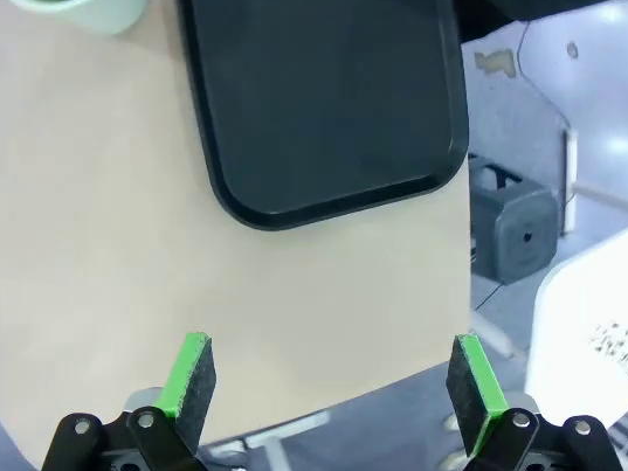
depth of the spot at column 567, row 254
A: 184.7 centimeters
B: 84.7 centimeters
A
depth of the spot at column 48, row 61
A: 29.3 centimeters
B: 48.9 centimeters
A
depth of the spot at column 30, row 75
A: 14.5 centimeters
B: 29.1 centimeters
B
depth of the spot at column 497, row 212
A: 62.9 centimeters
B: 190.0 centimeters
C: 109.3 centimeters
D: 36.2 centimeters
C
